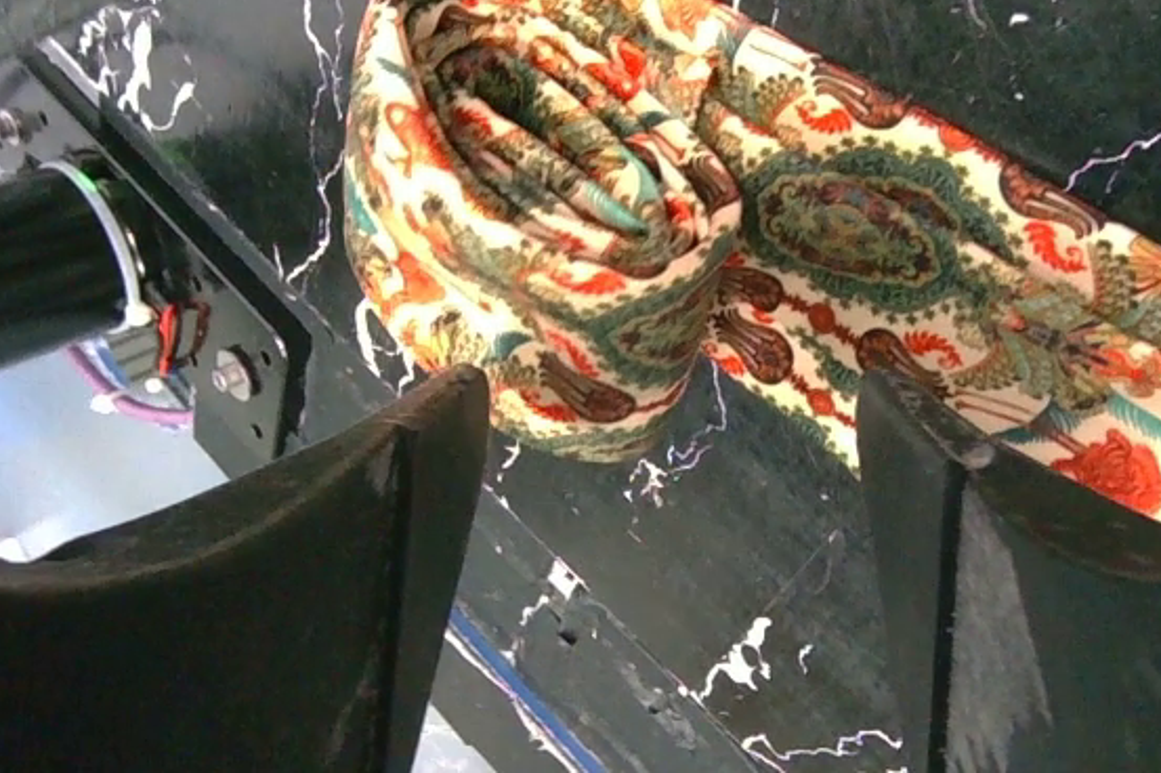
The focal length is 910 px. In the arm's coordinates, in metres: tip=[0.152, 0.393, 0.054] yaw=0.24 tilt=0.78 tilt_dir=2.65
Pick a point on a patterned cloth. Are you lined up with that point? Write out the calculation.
Patterned cloth: at (649, 196)
Spot straight below the gripper: (685, 374)
Gap right in the picture ≈ -0.010 m
Gap up in the picture ≈ 0.028 m
Picture right, in the arm's axes = (cos(yaw), sin(yaw)) = (cos(0.24), sin(0.24)) = (0.971, 0.238)
Picture up, in the arm's axes = (-sin(yaw), cos(yaw)) = (-0.238, 0.971)
Move = gap right · picture right + gap up · picture up = -0.010 · (0.971, 0.238) + 0.028 · (-0.238, 0.971) = (-0.016, 0.025) m
Goal = tip + move = (0.152, 0.393) + (-0.016, 0.025) = (0.136, 0.418) m
Distance to move = √((-0.016)² + 0.025²) = 0.030 m
Lined up (within 0.02 m)? 0.030 ≥ 0.02, so no
